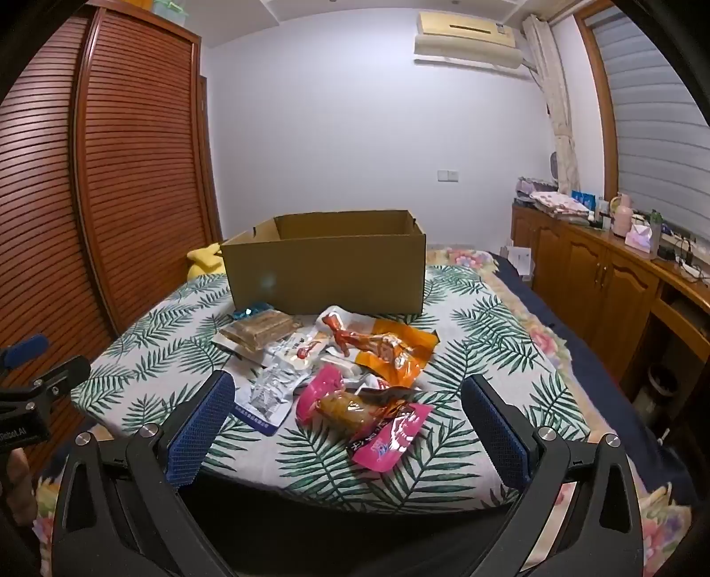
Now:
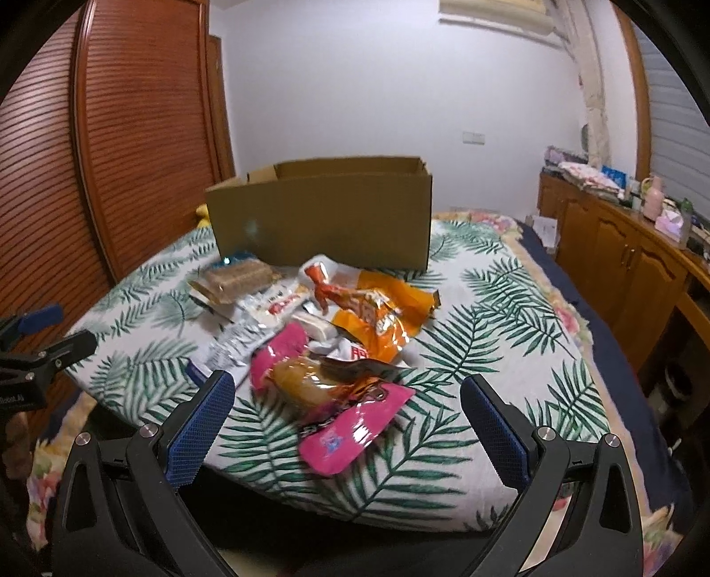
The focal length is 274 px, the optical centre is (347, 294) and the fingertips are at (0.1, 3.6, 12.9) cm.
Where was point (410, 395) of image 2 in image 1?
[429, 411]
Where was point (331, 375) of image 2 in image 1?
[368, 401]
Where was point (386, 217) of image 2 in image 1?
[388, 271]
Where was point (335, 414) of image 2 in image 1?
[376, 430]
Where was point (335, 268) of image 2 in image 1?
[350, 317]
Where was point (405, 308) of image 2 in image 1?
[416, 347]
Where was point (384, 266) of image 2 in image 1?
[386, 313]
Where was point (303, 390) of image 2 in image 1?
[349, 414]
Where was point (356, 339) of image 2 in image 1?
[378, 374]
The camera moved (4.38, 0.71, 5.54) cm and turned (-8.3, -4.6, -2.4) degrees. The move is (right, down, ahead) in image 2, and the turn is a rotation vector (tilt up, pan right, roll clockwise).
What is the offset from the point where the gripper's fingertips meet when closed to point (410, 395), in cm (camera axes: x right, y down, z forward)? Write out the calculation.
Match in image 1: (429, 411)
Lens distortion: too large to triangulate
Depth ≈ 15.2 cm
Right of the camera ≈ 3.7 cm
Down from the camera ≈ 6.0 cm
Offset = (right, down, depth) - fingertips = (3.7, 6.0, 15.2) - (0.1, 3.6, 12.9) = (3.6, 2.4, 2.3) cm
Would the fingertips close on that exact spot? no
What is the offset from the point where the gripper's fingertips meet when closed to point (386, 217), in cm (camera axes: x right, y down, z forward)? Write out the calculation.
Match in image 1: (388, 271)
Lens distortion: small
With the camera's turn undone = (388, 271) rotated by (8.3, 4.6, 2.4) degrees = (414, 232)
Parallax in x = 414 - 386 = 28 px
Pixels from centre = 414 - 347 = 67 px
Depth = (focal length * move right - pixels from centre * move ahead) / parallax = (274 * 4.38 - 67 * 5.54) / 28 = (1200.12 - 371.18) / 28 = 828.94 / 28 = 29.6 cm
Right of the camera ≈ 4.3 cm
Down from the camera ≈ -8.6 cm
Offset = (right, down, depth) - fingertips = (4.3, -8.6, 29.6) - (0.1, 3.6, 12.9) = (4.2, -12.2, 16.7) cm
Would the fingertips close on that exact spot? no
